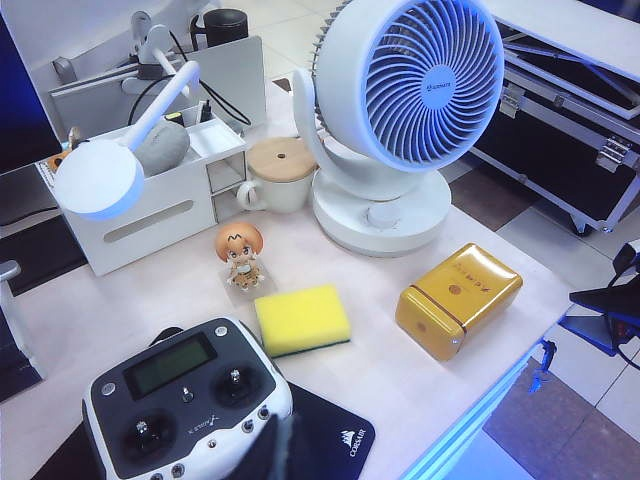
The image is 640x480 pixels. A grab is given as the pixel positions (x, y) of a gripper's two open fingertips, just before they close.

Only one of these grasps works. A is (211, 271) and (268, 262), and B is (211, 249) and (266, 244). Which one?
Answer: B

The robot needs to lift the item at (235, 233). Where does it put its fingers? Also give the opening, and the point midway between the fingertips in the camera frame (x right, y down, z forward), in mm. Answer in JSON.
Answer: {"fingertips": [[211, 246], [265, 252]], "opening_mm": 67, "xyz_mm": [-110, 10, 552]}

